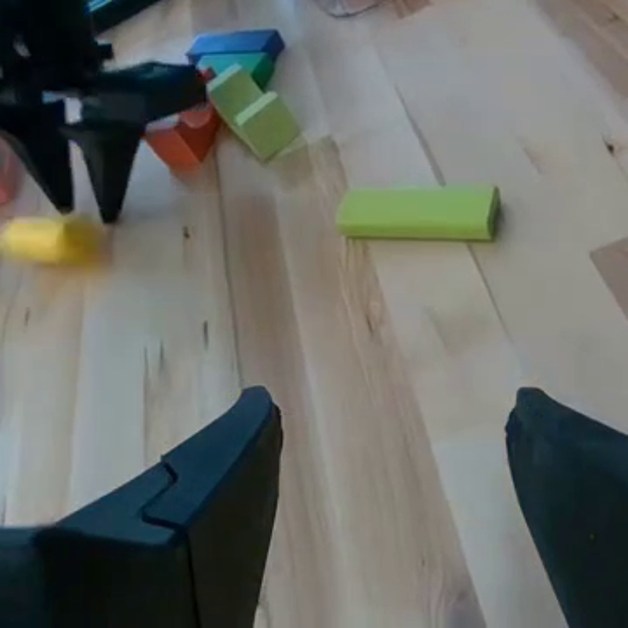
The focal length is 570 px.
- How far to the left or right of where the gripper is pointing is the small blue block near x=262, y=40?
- Should be 6.5 centimeters left.
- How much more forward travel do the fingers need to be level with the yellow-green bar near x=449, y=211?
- Estimated 16.1 centimeters.
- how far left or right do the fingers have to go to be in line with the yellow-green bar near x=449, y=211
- Something like 3.8 centimeters right.
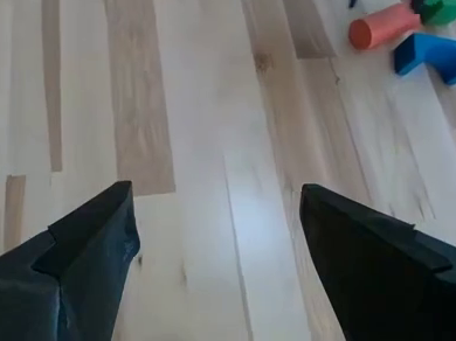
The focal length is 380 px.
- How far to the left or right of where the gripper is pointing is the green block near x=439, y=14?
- Should be 24.4 centimeters right.
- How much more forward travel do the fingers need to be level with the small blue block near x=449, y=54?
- Estimated 26.4 centimeters.
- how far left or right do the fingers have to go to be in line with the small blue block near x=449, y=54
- Something like 23.8 centimeters right.
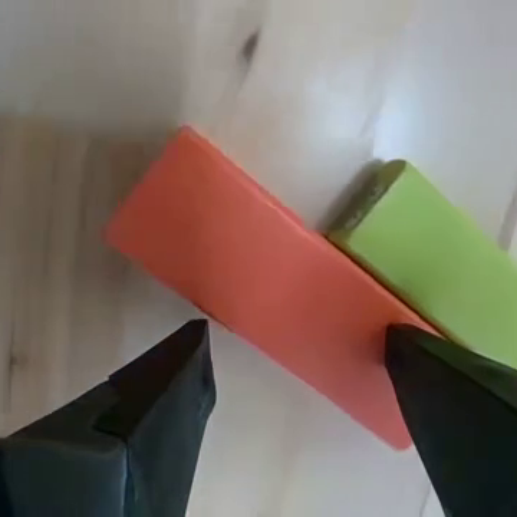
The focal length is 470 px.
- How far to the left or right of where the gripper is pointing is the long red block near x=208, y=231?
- Should be 2.2 centimeters left.
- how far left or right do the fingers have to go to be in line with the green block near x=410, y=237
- Something like 2.1 centimeters right.
